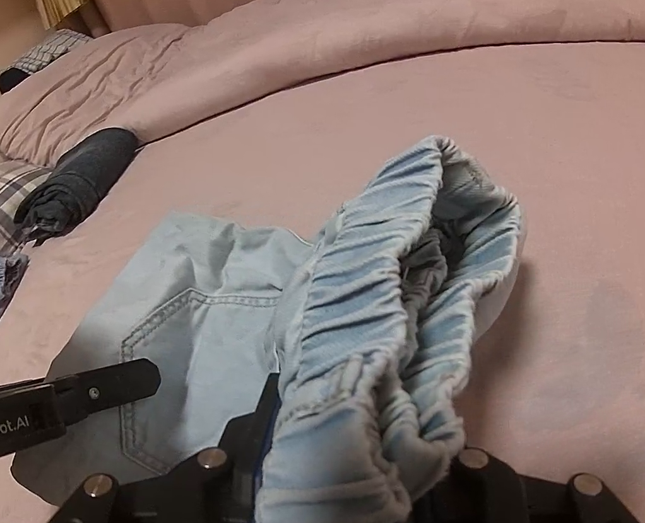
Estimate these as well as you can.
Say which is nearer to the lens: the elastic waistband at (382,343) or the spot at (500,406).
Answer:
elastic waistband at (382,343)
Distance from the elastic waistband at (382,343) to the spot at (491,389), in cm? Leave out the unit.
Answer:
9.7
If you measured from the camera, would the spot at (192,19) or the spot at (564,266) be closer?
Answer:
spot at (564,266)
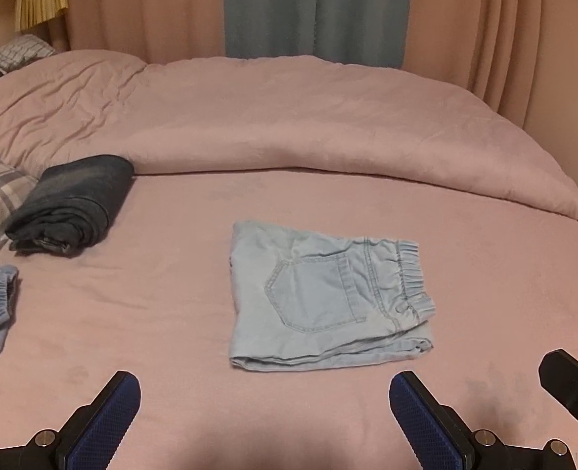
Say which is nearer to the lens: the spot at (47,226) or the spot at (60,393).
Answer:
spot at (60,393)
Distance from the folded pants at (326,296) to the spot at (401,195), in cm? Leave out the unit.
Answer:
31.0
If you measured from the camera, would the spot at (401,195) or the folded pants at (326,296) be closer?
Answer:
folded pants at (326,296)
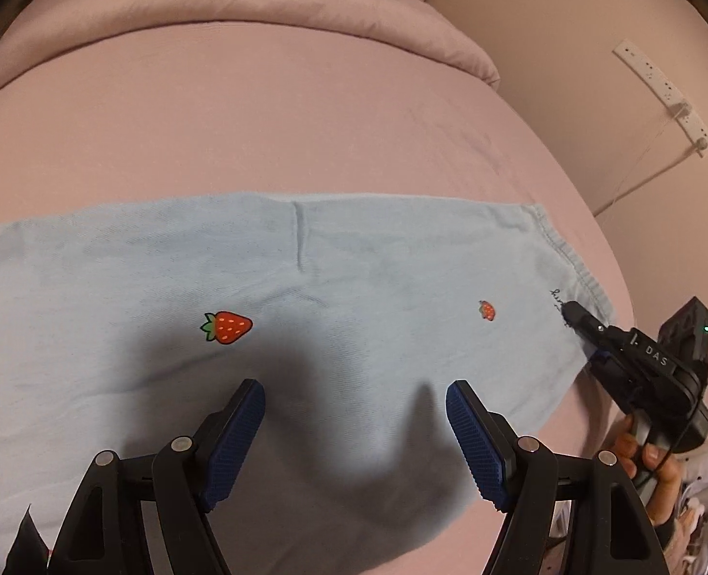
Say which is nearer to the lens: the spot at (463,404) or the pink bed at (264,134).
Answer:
spot at (463,404)
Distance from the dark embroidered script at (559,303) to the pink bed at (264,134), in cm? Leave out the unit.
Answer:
24.8
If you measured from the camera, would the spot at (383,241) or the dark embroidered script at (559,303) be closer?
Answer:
spot at (383,241)
